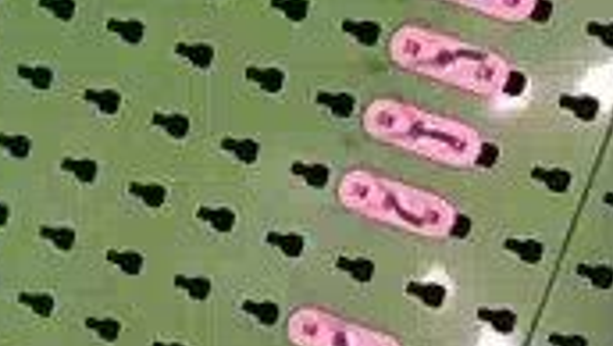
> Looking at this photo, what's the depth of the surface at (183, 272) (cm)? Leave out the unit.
50.1
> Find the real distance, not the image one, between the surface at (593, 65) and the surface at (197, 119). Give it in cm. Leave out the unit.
24.8
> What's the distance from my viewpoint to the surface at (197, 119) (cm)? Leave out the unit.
49.2
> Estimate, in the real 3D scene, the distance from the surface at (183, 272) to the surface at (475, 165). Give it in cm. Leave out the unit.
19.9
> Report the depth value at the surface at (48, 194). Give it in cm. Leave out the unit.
49.8
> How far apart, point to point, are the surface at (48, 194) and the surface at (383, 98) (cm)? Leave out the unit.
22.7
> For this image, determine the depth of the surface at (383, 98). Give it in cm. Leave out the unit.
48.9
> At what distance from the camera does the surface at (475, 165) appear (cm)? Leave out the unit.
49.1
